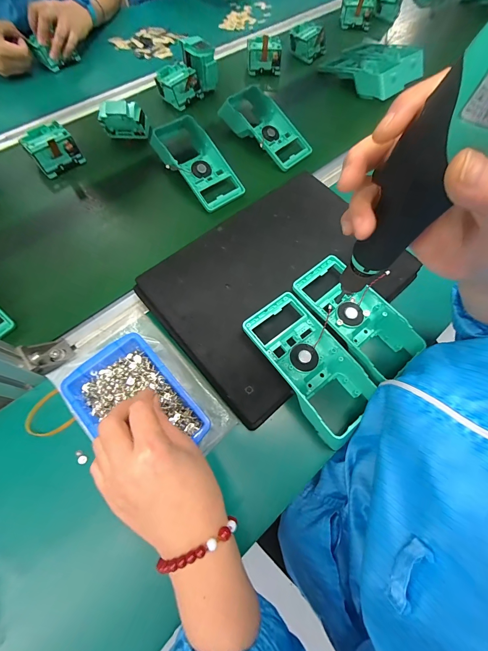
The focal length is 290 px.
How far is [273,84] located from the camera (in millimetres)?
652

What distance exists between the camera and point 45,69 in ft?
2.002

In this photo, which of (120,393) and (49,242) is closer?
(120,393)

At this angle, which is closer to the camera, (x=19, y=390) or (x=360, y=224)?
(x=360, y=224)

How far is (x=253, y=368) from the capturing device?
35.0 cm

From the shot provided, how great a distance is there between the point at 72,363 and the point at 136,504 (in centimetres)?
20.5

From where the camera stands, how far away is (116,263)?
54.7cm

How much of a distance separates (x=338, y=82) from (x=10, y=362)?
0.811 meters

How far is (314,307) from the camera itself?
0.368 metres

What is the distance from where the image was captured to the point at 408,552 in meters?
0.191

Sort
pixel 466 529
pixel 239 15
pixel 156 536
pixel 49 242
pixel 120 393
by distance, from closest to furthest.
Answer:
pixel 466 529, pixel 156 536, pixel 120 393, pixel 49 242, pixel 239 15

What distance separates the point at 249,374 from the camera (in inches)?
13.64

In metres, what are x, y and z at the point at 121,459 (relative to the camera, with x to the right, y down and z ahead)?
(-0.095, 0.104, 0.222)

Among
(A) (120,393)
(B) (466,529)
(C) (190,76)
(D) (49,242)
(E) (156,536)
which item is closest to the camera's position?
(B) (466,529)

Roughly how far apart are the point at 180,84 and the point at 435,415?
0.711m

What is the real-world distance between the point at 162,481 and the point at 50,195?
501 mm

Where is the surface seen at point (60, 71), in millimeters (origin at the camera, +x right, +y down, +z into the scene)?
(-395, -547, 615)

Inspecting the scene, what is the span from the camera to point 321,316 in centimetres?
36.4

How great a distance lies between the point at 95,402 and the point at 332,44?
0.940 m

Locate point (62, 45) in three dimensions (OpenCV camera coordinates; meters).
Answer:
(-0.378, -0.584, 0.595)

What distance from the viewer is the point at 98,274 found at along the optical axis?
21.26 inches

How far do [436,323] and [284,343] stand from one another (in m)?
0.249

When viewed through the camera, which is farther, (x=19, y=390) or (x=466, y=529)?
(x=19, y=390)
